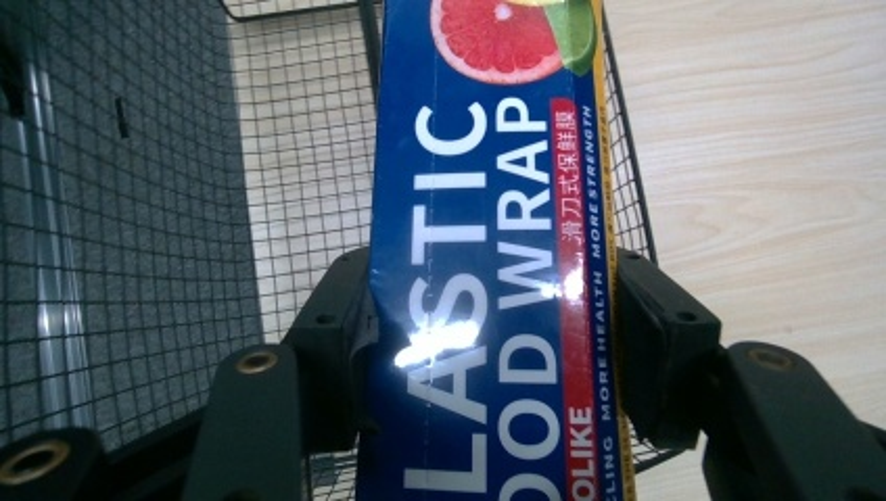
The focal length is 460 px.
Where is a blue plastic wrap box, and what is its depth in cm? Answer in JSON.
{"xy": [492, 209], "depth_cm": 8.7}
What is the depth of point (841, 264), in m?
0.363
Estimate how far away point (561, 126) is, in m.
0.090
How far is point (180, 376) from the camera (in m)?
0.932
